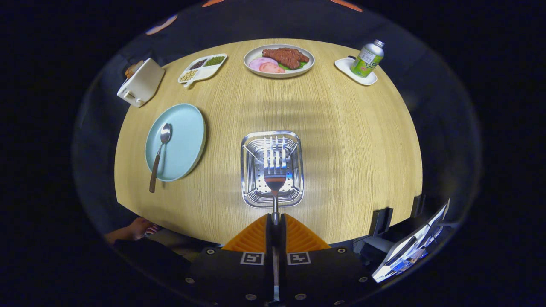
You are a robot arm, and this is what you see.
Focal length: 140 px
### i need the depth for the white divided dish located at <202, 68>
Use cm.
Roughly 31.2 cm from the viewpoint.

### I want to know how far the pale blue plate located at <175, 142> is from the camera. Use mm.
Estimated at 271 mm.

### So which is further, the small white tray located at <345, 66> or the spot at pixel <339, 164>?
The small white tray located at <345, 66>, it's more distant.

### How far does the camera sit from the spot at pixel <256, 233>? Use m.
0.100 m, roughly.

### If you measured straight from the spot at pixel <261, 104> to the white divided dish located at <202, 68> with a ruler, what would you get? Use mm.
About 294 mm.

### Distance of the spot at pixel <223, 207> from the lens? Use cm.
Close to 25.2 cm.

